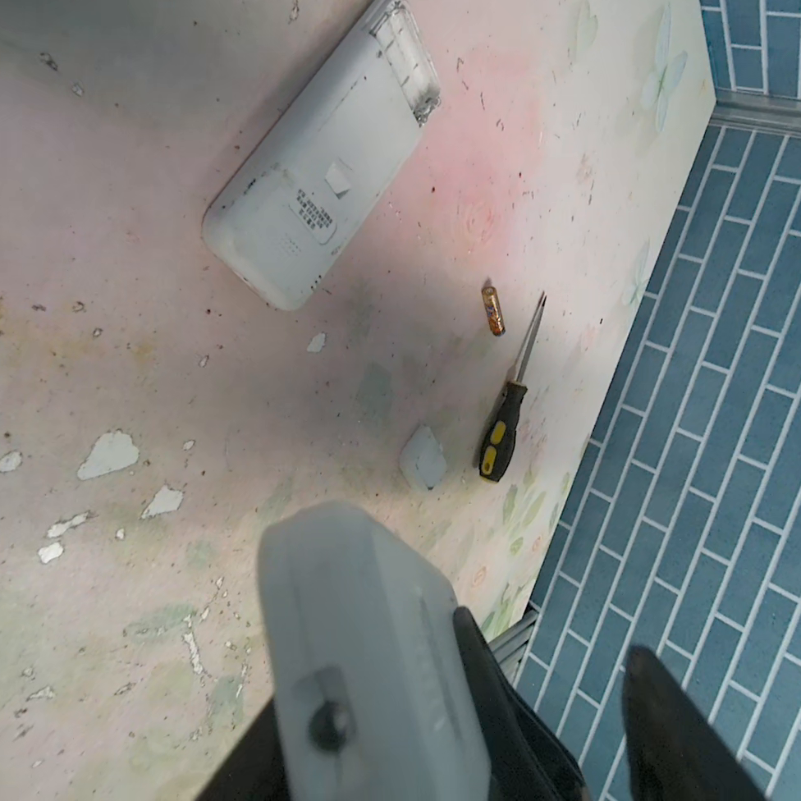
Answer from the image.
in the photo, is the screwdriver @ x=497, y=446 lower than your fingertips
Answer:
Nope.
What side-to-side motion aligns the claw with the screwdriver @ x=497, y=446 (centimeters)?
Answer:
Close to 2.5 cm to the right.
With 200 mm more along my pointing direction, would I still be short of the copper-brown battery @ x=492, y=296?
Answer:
Yep
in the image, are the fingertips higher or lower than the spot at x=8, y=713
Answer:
In the image, the fingertips appear higher than the spot at x=8, y=713.
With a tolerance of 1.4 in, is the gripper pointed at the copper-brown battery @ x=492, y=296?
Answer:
Nope
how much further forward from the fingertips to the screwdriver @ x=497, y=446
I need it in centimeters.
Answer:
32.6 cm in the pointing direction.
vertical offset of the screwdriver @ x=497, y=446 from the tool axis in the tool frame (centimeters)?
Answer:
The TCP, moving up or down in the tool frame to center on the screwdriver @ x=497, y=446, needs to go 19.0 cm down.
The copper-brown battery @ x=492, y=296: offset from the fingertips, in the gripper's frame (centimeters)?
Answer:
Move the gripper 1.8 cm to the right, 5.8 cm down and 31.6 cm forward.
